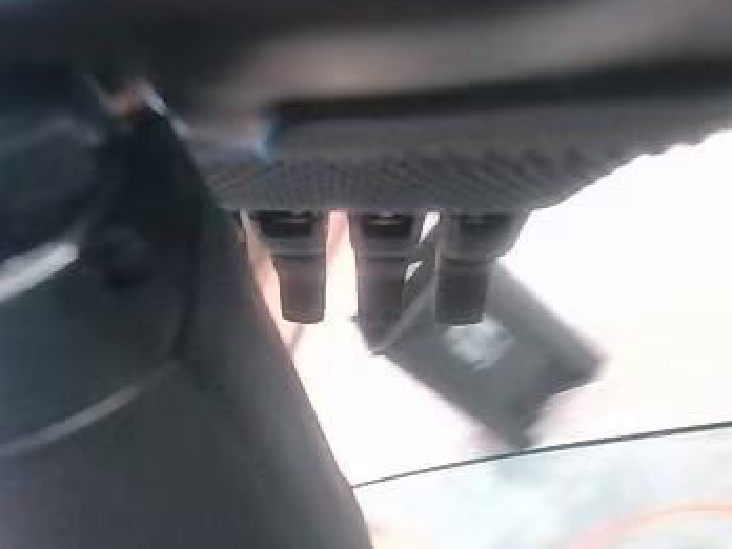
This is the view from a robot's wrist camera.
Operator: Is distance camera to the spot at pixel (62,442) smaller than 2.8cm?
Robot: No.
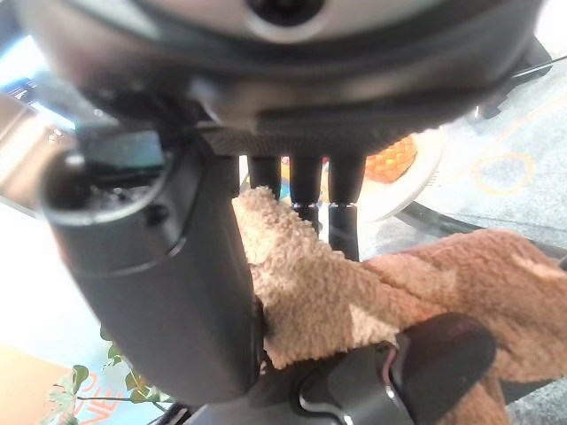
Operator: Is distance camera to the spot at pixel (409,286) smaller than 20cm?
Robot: Yes.
